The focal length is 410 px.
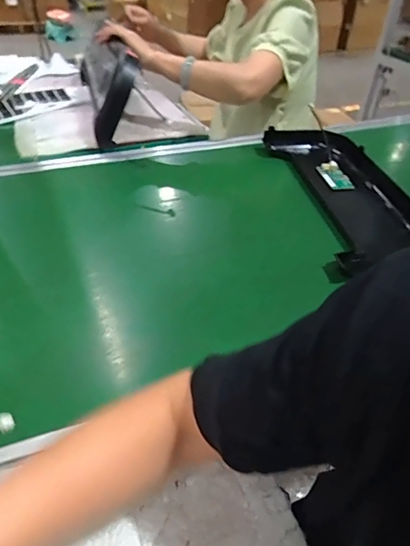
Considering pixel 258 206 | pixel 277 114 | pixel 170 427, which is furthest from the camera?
pixel 277 114

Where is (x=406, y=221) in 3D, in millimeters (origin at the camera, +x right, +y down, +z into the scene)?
(354, -89, 723)

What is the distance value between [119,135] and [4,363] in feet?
2.047

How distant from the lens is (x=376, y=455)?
22.3cm

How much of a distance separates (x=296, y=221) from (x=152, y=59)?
0.524 m

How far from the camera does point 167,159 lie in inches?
37.40

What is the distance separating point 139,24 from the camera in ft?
3.983

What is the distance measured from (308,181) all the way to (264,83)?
285mm

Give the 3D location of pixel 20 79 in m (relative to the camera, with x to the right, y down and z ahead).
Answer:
(-0.545, -0.568, 1.261)

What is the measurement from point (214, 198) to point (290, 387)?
1.988 ft

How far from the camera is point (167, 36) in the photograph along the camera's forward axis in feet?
4.341

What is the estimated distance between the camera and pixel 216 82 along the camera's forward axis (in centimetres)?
92.8

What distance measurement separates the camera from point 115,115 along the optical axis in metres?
0.939

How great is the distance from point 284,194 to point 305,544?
0.617 meters

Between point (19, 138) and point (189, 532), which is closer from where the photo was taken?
point (189, 532)

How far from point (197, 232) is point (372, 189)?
371mm

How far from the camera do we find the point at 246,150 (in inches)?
38.51

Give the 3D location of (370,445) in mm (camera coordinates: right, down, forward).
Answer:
(95, 100, 225)

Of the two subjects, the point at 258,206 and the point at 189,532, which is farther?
the point at 258,206

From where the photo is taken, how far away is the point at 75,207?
2.506ft

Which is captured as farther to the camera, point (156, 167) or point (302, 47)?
point (302, 47)

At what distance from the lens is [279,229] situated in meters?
0.741

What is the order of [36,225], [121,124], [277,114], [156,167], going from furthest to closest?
1. [277,114]
2. [121,124]
3. [156,167]
4. [36,225]
